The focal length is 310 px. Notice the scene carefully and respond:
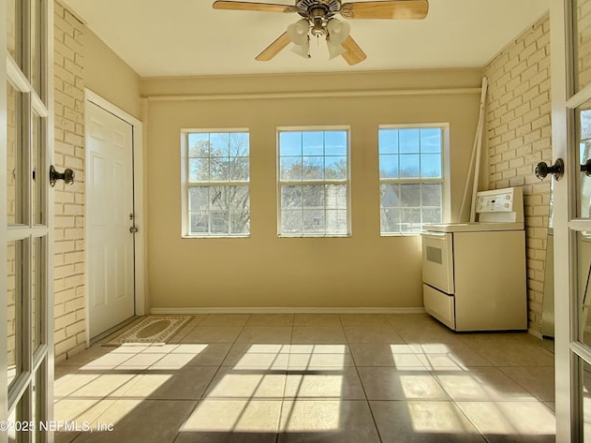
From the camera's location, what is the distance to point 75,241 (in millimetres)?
2510

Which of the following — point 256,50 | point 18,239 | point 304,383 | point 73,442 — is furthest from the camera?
point 256,50

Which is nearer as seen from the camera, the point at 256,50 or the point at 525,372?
the point at 525,372

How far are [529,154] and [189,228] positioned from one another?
353 centimetres

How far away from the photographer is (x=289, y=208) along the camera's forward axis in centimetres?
361

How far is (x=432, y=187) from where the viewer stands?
357cm

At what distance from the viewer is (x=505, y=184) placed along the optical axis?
3.13 meters

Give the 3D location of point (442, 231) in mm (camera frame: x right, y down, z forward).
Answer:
(1373, 97, 2900)

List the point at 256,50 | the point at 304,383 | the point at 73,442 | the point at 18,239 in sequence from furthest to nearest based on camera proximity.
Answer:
the point at 256,50 > the point at 304,383 > the point at 73,442 > the point at 18,239

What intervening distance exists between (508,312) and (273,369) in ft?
7.21

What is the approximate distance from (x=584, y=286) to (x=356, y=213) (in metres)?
2.50

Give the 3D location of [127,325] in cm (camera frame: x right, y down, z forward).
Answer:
(-171, 106, 318)

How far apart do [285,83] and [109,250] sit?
255cm

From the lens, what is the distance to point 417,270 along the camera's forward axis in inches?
136

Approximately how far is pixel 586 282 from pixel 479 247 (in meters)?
1.87

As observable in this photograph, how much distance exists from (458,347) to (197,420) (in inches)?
81.0

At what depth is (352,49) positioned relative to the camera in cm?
244

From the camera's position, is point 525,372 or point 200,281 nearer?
point 525,372

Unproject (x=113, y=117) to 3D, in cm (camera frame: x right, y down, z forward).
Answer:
(-181, -104, 311)

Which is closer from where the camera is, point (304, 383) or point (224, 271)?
point (304, 383)

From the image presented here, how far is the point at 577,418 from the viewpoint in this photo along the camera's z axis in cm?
92

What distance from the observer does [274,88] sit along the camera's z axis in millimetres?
3535

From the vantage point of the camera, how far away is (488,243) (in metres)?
2.83
